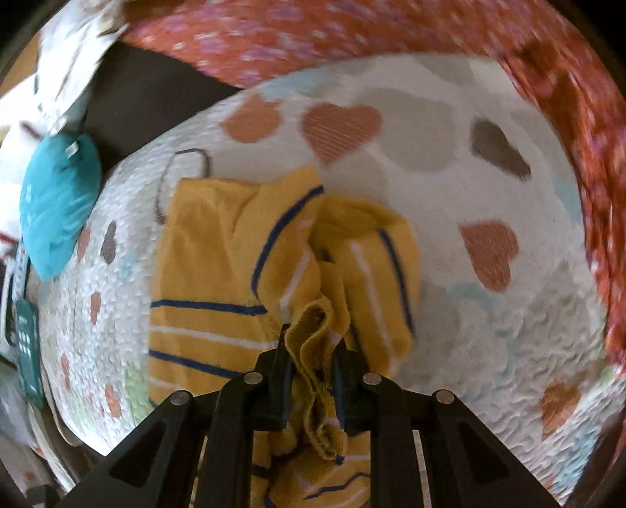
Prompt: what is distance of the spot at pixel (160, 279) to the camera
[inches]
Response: Approx. 7.2 in

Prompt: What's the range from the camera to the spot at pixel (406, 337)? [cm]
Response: Approx. 15.1 cm

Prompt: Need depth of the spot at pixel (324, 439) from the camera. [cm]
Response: Approx. 9.1 cm

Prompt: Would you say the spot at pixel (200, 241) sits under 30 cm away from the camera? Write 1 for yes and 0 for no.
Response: 1

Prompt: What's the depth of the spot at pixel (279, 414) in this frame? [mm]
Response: Approx. 65 mm

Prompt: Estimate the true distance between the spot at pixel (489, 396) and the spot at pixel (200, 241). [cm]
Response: Approx. 27.3 cm

